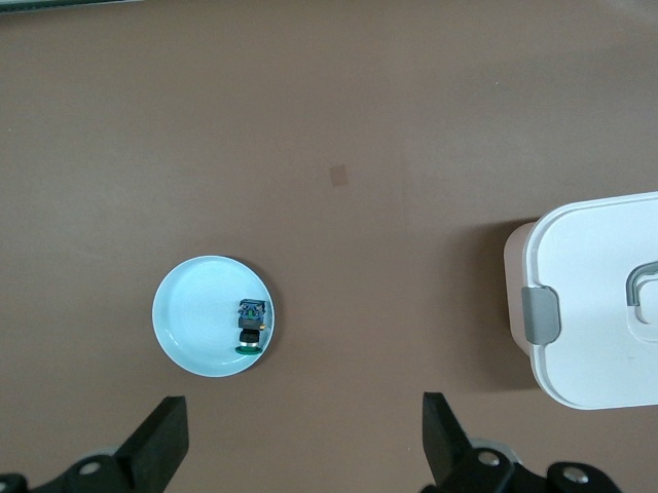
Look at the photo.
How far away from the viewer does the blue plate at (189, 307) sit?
~61.2 cm
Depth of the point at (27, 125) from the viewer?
~60.5 cm
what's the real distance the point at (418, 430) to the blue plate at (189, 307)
~40.2 cm
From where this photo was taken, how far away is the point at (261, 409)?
~62.1 cm
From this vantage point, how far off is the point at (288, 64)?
~58.1 cm
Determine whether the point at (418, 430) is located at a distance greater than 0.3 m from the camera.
yep
